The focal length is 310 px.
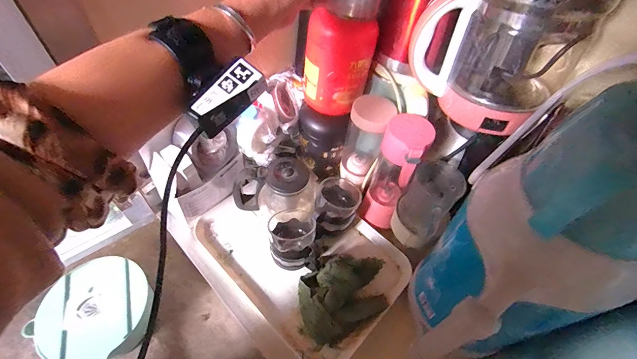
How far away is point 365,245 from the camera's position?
58.4 cm

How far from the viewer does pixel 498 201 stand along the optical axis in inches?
11.77

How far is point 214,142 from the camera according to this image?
0.502 m

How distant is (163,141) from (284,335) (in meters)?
0.356

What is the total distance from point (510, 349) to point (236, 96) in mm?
468

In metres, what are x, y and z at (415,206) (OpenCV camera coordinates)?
(0.159, 0.044, 0.509)

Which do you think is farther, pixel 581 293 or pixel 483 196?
pixel 483 196

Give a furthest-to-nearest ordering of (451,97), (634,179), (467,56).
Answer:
1. (451,97)
2. (467,56)
3. (634,179)

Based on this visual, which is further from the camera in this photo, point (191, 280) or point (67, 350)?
point (191, 280)

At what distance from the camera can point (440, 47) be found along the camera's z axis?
45.8 centimetres

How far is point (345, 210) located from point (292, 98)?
0.230m

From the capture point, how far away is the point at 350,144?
0.597 metres

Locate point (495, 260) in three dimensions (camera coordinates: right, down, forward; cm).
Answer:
(16.0, 7.3, 28.0)

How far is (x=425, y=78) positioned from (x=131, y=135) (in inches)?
15.66

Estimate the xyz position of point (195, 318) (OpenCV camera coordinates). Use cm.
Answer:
(-23.7, 26.8, 59.8)

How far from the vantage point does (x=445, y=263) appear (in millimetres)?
383

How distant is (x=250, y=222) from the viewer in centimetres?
58.5

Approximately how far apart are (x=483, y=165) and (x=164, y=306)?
609mm

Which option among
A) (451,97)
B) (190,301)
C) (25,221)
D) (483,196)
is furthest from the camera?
(190,301)

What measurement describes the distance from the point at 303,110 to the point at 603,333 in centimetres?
50.1

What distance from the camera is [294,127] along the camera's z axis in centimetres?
59.1

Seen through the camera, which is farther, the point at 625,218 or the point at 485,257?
the point at 485,257

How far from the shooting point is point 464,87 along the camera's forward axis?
44.4cm
